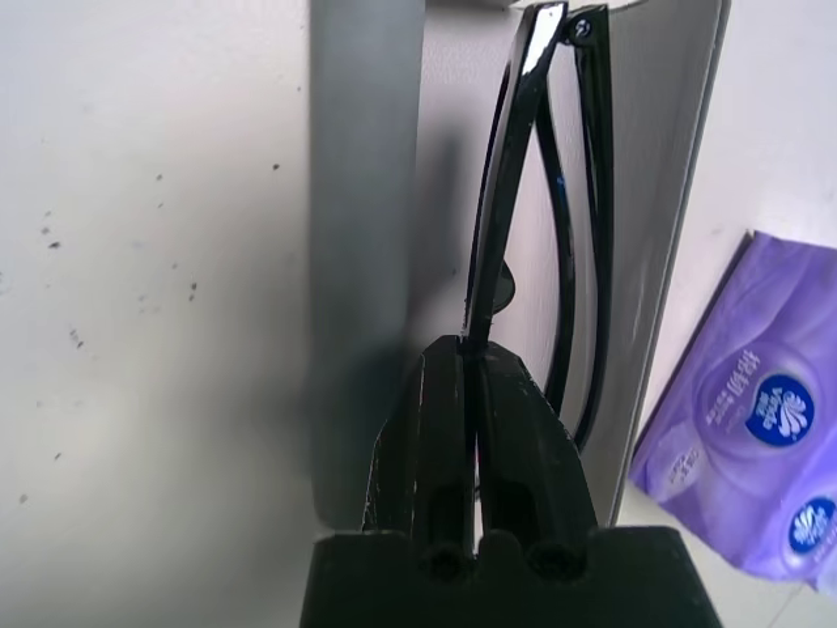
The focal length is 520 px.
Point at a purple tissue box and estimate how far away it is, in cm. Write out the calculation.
Pixel: (736, 457)
Edges: (733, 270), (733, 563)
Apparent span = 563 - 270 = 293 px
Real span ≈ 11.6 cm
Depth = focal length * real span / apparent span = 520 * 11.6 / 293 = 20.6 cm
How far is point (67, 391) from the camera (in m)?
0.138
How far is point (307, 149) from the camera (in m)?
0.140
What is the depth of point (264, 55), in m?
0.129
